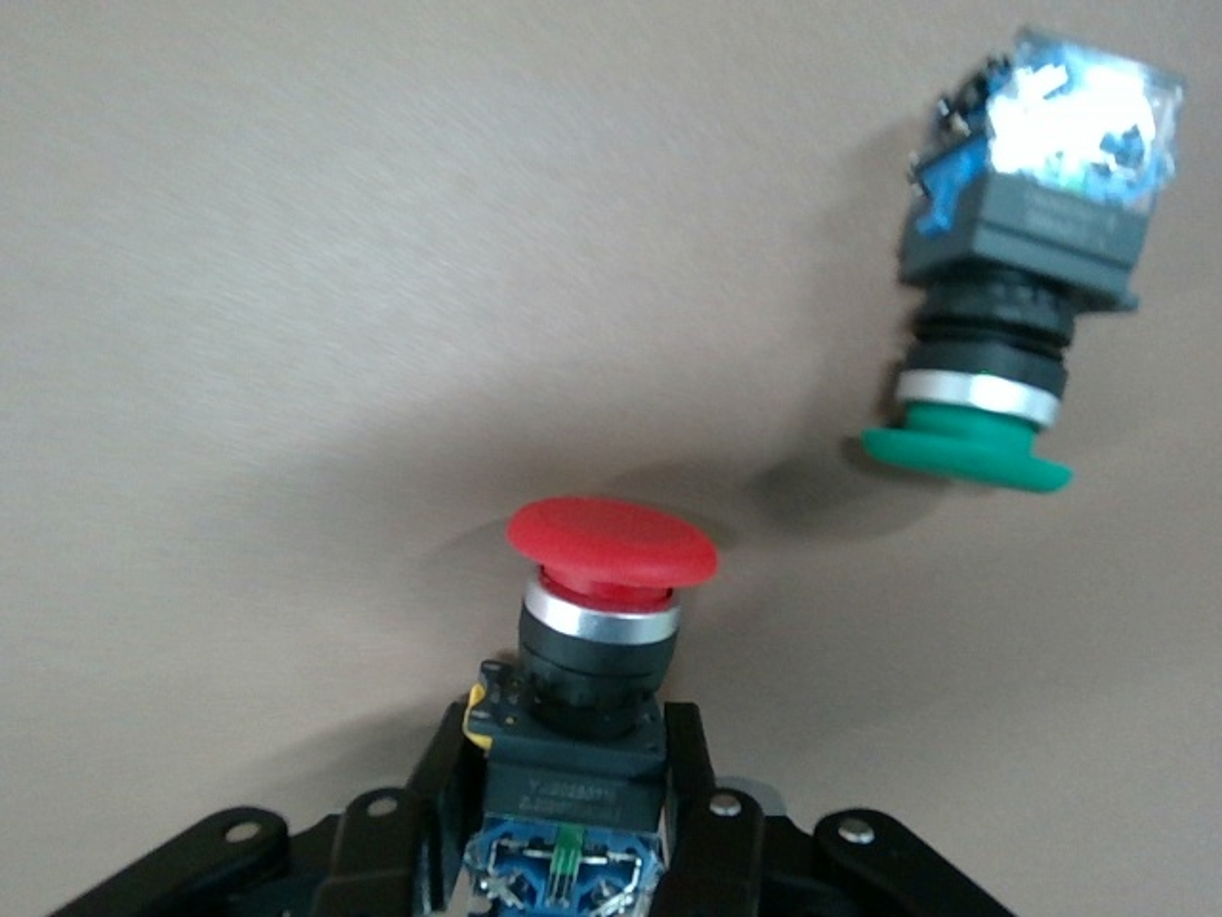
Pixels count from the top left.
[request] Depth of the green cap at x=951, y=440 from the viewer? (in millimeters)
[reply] It's about 136 mm away.
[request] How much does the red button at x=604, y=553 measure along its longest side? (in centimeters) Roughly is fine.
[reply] I'd put the red button at x=604, y=553 at 4 cm.
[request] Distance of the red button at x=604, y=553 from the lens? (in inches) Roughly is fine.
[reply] 5 in from the camera.
